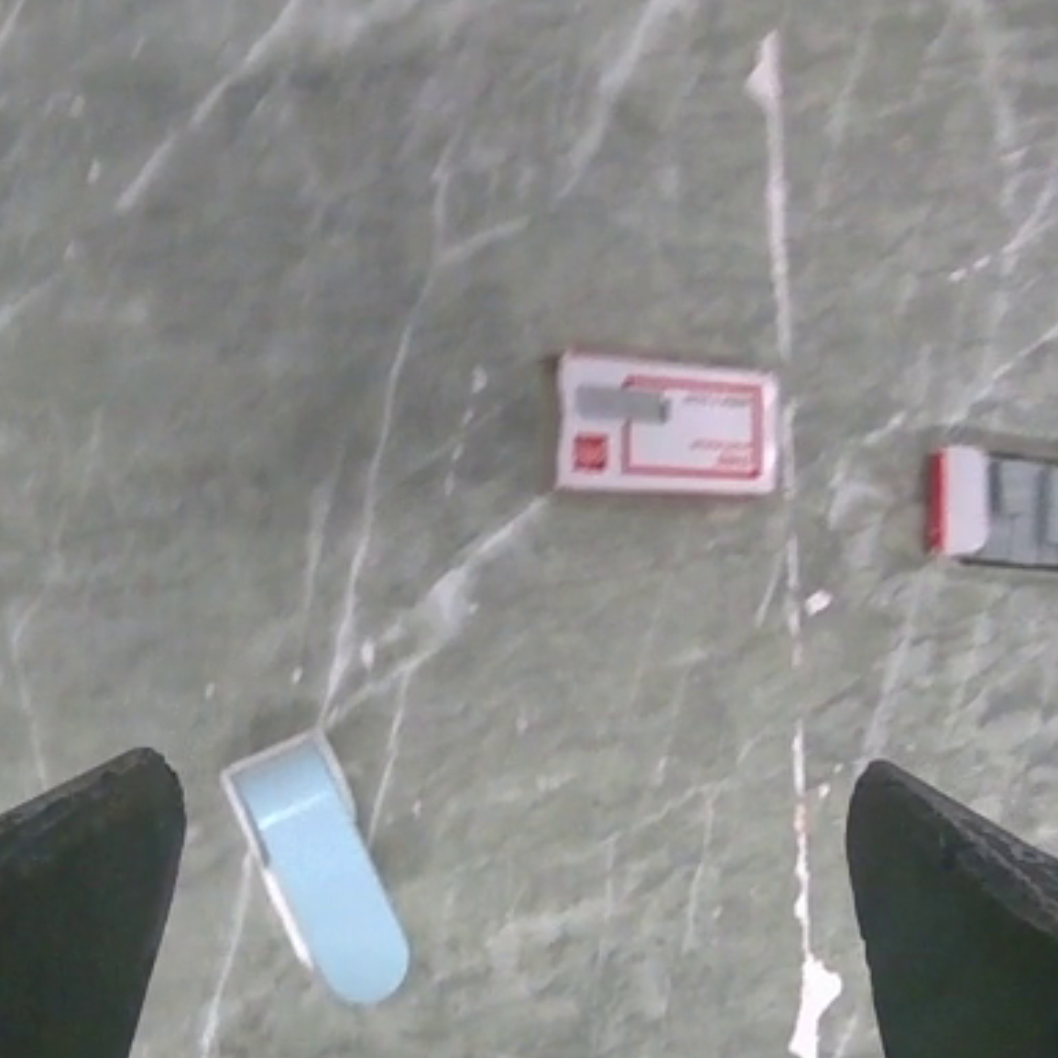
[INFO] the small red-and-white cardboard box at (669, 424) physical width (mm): 36
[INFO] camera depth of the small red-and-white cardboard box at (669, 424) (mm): 338
